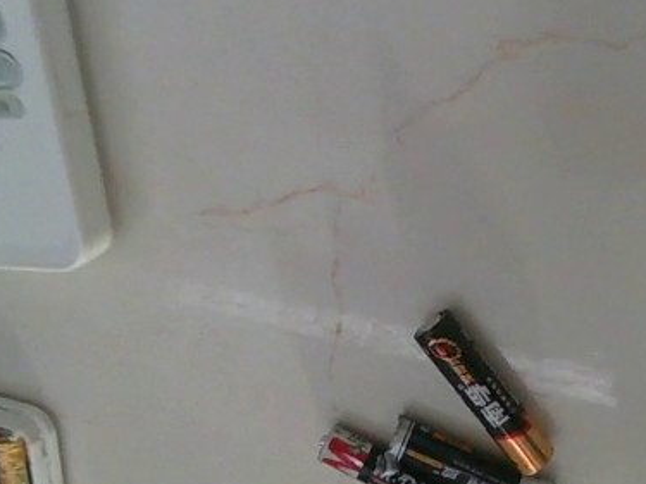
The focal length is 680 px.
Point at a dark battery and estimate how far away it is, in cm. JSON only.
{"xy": [445, 341], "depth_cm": 15.3}
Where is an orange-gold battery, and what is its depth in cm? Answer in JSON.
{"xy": [9, 452], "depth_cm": 19.5}
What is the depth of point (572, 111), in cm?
13.6
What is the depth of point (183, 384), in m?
0.19
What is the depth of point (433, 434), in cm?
16.7
